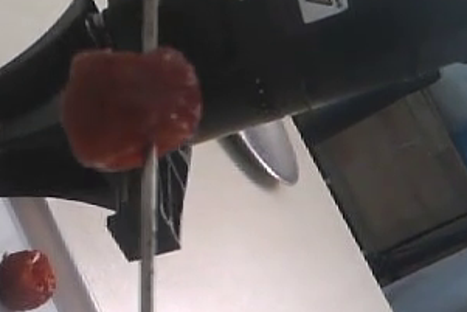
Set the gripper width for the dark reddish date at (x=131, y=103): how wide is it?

around 22 mm

